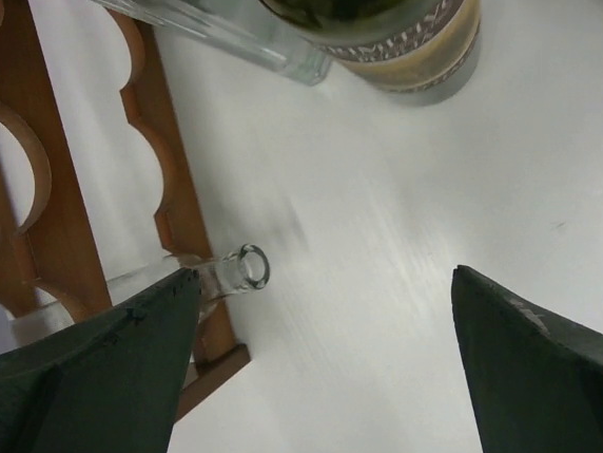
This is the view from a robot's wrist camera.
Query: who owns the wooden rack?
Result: Can't tell from the photo.
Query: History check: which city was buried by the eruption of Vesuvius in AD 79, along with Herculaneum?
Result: Pompeii was buried along with Herculaneum.
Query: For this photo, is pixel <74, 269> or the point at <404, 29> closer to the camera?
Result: The point at <404, 29>.
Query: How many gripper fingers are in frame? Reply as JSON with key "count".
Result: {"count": 2}
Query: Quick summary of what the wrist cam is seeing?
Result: A brown wooden rack with rounded cutouts and clear glass lying in it, plus more glassware at the top, all on a pale surface between two dark gripper fingers.
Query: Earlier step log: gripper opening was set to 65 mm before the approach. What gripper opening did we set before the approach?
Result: It was set to 65 mm.
